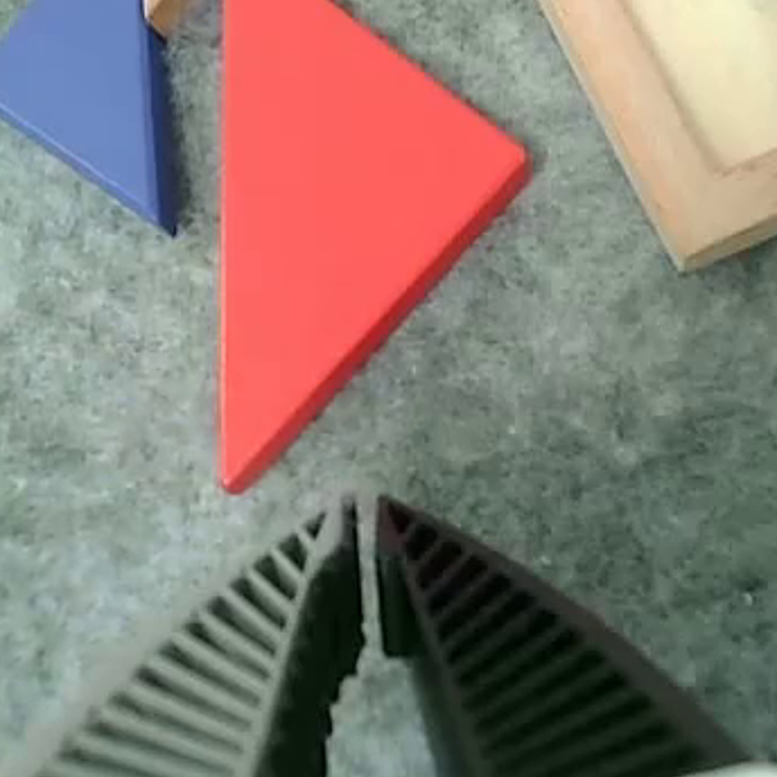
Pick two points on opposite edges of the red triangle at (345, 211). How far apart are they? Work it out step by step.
Actual span ≈ 4.4 cm
Edges: (220, 211), (502, 211)
Span in the image = 502 − 220 = 282 px
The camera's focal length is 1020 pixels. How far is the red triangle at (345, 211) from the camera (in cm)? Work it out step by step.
Depth = focal length × actual span / span in the image = 1020 × 4.4 / 282 = 15.9 cm
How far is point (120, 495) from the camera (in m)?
0.161
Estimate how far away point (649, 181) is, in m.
0.149
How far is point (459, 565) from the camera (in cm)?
11.3
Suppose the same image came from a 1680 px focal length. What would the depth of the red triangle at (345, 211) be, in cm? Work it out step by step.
Depth = focal length × actual span / span in the image = 1680 × 4.4 / 282 = 26.2 cm
